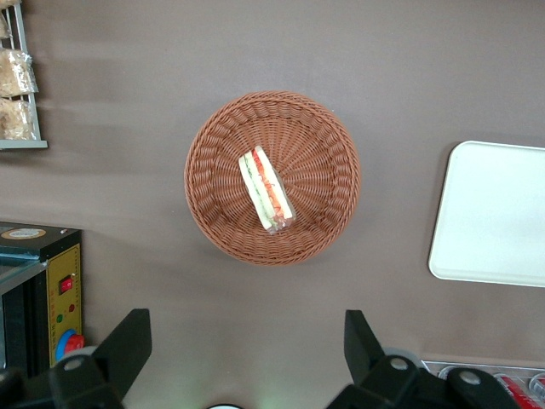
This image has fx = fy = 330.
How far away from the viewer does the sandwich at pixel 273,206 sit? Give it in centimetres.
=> ~49.7cm
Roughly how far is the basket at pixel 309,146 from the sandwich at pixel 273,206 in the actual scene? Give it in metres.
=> ~0.147m
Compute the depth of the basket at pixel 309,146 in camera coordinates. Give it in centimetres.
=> ~57.9cm
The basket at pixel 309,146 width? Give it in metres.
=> ~0.291m
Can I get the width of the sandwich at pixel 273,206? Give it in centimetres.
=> ~5.3cm
